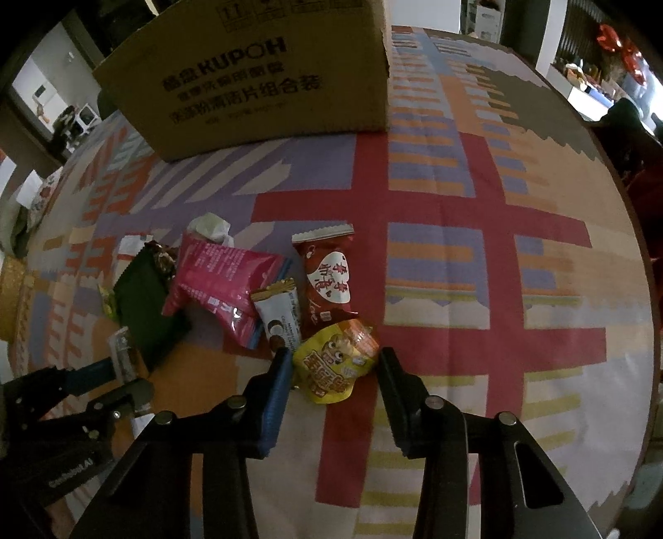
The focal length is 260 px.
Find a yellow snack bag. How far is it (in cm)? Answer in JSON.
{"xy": [336, 367], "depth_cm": 11.3}
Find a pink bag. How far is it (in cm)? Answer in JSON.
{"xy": [226, 282], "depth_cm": 13.1}
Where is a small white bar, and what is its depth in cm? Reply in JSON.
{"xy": [277, 317], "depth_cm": 13.2}
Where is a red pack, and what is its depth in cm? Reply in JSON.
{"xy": [330, 278], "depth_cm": 12.6}
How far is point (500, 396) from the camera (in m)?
0.110
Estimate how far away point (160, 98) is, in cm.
12.8
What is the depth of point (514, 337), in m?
0.118
